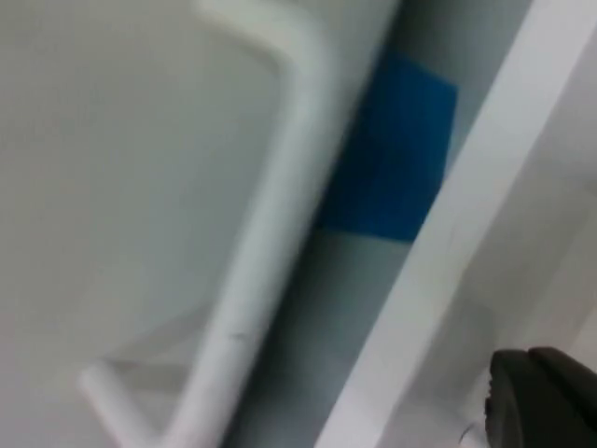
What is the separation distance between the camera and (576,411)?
9.2 centimetres

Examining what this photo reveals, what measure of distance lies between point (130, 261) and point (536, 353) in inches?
3.14

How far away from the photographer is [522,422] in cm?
9.0

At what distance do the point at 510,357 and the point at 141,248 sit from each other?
0.237 feet

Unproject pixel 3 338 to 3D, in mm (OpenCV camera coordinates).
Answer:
(-45, 16, 87)

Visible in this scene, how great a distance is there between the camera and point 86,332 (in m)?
0.096

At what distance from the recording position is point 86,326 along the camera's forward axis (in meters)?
0.095

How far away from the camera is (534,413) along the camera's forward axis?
0.298 ft

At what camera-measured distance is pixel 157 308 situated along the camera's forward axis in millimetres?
102

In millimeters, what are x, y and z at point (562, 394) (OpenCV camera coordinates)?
(44, 27, 97)

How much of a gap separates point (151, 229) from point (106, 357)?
0.025 meters

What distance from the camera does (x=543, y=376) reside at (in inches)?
4.06

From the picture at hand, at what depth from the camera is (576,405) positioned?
0.094 m

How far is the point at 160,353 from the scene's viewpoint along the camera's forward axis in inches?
4.21

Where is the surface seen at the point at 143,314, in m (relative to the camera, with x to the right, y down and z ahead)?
(-0.028, 0.014, 0.101)

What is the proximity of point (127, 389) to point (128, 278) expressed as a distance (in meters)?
0.023
